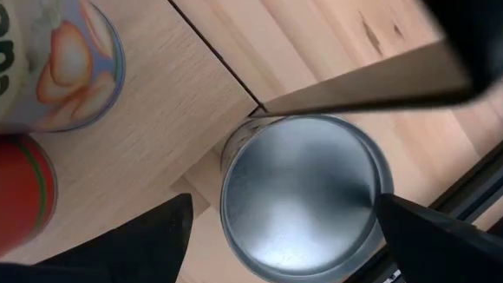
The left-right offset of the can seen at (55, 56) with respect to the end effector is 7.3 centimeters to the left.
